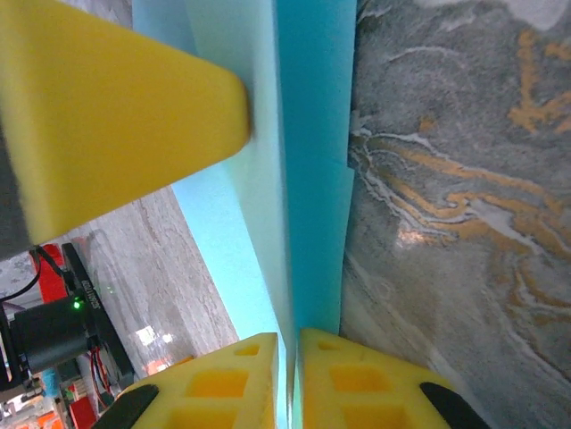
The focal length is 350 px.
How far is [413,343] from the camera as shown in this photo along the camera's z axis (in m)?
0.070

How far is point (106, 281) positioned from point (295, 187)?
10.79 inches

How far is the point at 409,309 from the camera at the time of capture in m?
0.069

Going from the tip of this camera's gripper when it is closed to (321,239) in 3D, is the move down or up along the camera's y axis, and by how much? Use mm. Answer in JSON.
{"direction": "up", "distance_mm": 30}

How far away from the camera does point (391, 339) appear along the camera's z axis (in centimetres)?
7.5

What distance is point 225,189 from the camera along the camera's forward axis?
0.110m

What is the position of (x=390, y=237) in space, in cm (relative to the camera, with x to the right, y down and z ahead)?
(2.1, 0.4, 6.9)

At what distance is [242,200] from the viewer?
0.331 feet

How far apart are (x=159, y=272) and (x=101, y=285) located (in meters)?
0.174

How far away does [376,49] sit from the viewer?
0.204 ft

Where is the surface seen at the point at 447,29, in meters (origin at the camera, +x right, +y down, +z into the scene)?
(0.025, -0.028, 0.053)

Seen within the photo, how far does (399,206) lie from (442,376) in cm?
3.4

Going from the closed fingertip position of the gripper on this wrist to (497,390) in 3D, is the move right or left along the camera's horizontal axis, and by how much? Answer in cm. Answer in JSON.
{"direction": "right", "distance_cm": 3.5}

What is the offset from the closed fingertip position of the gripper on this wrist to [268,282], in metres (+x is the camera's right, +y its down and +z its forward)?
(-0.006, -0.016, 0.007)

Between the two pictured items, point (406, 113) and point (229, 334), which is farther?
point (229, 334)

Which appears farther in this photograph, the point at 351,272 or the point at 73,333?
the point at 73,333

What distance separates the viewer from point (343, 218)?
2.96 inches

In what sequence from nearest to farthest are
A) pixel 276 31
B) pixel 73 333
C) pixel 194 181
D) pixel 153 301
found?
pixel 276 31 < pixel 194 181 < pixel 153 301 < pixel 73 333

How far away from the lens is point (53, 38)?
4.5 cm

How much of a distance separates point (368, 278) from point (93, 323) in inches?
13.73

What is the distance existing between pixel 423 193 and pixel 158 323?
0.186 meters

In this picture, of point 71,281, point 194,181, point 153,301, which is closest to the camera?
point 194,181

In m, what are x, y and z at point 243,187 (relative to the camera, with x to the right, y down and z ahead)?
(-0.012, -0.008, 0.098)

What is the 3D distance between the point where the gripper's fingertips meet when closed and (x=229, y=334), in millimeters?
49

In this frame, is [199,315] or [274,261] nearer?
[274,261]

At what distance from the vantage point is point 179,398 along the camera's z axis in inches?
2.37

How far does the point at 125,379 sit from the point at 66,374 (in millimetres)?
437
